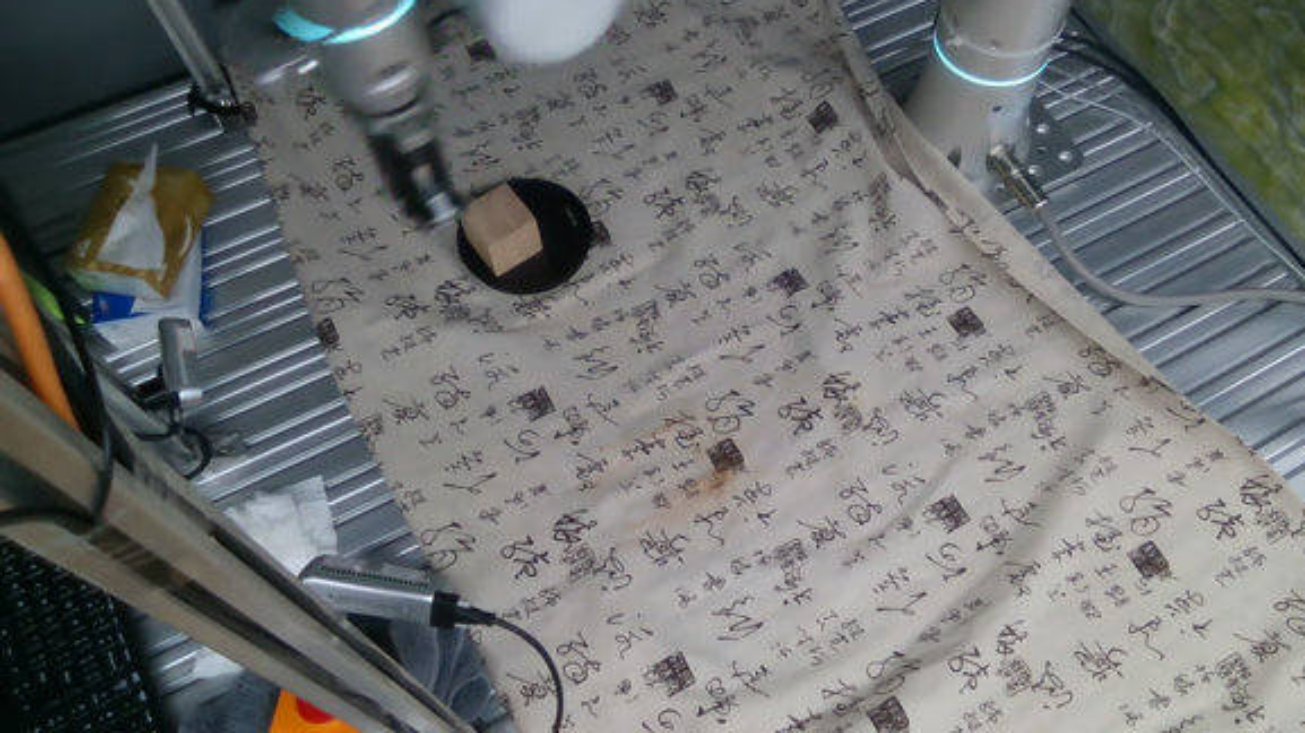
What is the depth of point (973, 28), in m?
1.03
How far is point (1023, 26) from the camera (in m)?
1.00
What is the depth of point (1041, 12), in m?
0.99
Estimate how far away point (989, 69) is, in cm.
106.1
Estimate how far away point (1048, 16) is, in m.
1.00
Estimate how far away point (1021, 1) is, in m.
0.98
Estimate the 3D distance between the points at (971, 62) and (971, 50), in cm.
1.5
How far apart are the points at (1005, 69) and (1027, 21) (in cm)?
6.6
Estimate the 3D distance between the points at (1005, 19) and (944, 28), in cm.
8.3
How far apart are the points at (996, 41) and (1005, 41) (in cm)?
0.9
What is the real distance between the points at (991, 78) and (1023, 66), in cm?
3.3
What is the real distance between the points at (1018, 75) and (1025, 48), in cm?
4.1
